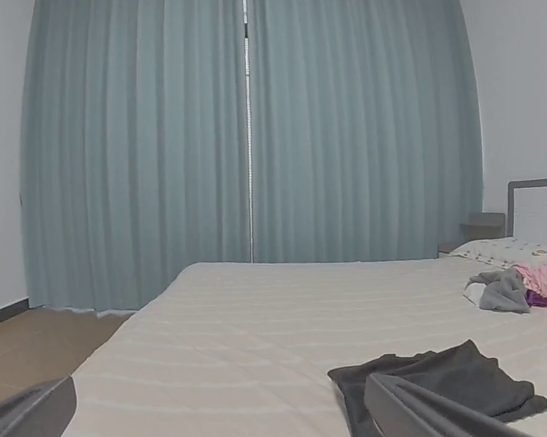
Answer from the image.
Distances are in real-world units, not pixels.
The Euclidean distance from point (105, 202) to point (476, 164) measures 263cm.
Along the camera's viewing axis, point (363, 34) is 205cm out.
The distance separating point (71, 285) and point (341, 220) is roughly 191cm.
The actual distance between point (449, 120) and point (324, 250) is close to 130cm.
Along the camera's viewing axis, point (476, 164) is 216cm out.
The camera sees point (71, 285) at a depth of 194cm.
